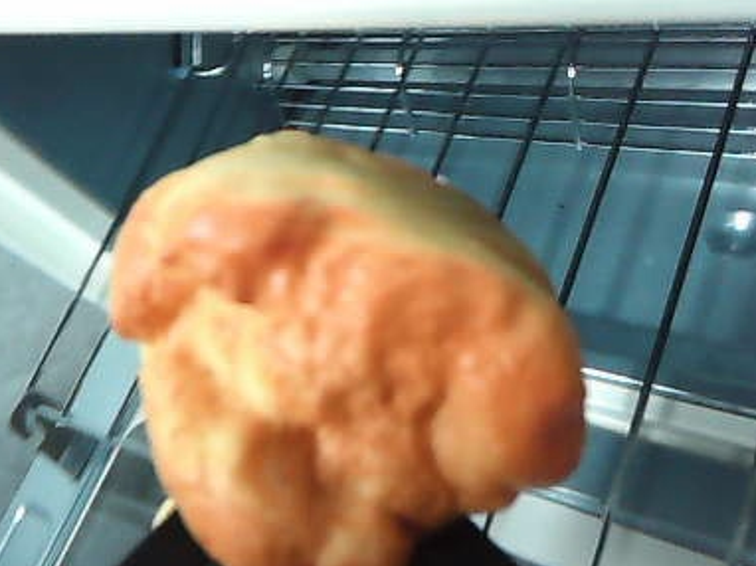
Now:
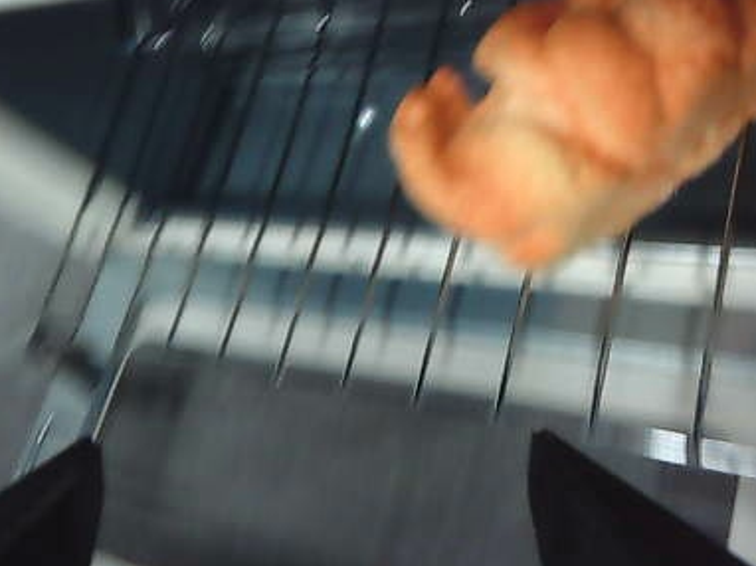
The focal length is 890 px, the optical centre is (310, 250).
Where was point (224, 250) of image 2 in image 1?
hidden
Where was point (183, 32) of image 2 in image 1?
[242, 61]
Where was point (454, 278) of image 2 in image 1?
hidden
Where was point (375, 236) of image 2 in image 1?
hidden
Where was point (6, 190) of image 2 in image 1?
[16, 230]
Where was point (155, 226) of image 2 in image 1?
hidden
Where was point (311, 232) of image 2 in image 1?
hidden
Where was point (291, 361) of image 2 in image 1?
hidden
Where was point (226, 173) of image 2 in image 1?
hidden
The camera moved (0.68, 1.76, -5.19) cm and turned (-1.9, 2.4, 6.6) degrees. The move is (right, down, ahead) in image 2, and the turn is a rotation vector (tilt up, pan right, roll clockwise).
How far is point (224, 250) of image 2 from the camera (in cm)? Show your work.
Match in image 1: hidden, so can't triangulate
Estimated depth: about 34.7 cm
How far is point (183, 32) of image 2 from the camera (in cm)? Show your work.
Match in image 1: (242, 61)
Lens distortion: small
With the camera's turn undone = (242, 61) rotated by (1.9, -2.4, -6.6) degrees = (180, 40)
Parallax in y = 40 - 32 = 8 px, too small to triangulate
Estimated depth: about 38.7 cm
